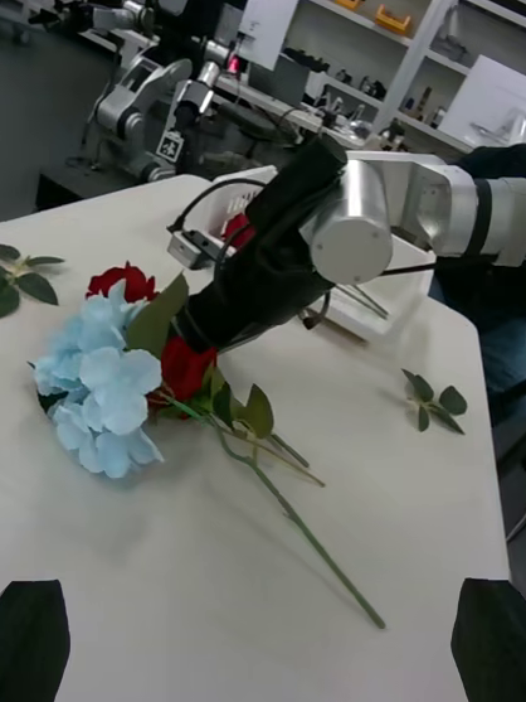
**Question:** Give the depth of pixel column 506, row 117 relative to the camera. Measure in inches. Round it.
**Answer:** 103 in.

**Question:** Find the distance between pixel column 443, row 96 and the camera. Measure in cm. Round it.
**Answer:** 504 cm or so.

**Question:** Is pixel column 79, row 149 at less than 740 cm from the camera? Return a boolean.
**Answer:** true

